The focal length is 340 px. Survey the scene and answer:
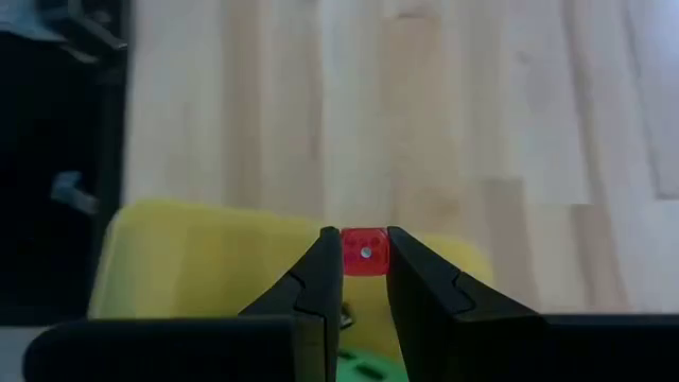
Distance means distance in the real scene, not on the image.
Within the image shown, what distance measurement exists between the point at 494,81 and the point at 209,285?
0.795ft

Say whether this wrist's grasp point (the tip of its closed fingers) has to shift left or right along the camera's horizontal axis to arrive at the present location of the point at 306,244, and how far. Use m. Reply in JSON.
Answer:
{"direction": "left", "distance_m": 0.032}

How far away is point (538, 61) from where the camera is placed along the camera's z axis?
246 mm

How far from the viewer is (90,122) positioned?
0.811 feet

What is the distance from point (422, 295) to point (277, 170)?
0.597 feet

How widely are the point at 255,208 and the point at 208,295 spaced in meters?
0.065

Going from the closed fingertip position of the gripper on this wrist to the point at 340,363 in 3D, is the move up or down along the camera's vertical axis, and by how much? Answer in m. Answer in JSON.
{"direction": "down", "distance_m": 0.075}

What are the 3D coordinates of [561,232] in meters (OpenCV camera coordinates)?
(0.149, 0.029, 0.229)

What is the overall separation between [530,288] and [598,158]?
101mm

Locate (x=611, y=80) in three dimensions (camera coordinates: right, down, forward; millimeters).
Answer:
(194, -77, 242)

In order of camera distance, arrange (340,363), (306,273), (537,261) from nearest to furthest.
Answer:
(306,273) → (340,363) → (537,261)

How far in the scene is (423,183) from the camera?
9.28 inches

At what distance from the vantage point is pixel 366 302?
0.225 m

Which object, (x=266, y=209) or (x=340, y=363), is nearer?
(x=340, y=363)

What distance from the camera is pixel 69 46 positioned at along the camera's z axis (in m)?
0.251

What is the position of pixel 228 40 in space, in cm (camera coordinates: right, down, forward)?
(-8.1, -10.9, 25.4)

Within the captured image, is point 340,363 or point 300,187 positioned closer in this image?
point 340,363

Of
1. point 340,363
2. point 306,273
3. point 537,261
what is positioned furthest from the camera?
point 537,261

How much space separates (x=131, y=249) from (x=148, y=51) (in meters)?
0.156

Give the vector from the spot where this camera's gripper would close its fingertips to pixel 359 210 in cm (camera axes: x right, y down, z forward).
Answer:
(0.4, -0.4, 12.5)

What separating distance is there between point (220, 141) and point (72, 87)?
4.70 inches

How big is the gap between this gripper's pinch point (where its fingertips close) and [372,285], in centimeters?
12.6

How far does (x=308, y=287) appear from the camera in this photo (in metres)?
0.068

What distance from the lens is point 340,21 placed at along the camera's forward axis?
0.254 m

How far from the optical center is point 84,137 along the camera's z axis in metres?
0.246

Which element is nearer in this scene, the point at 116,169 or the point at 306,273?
the point at 306,273

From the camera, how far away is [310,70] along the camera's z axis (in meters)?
0.249
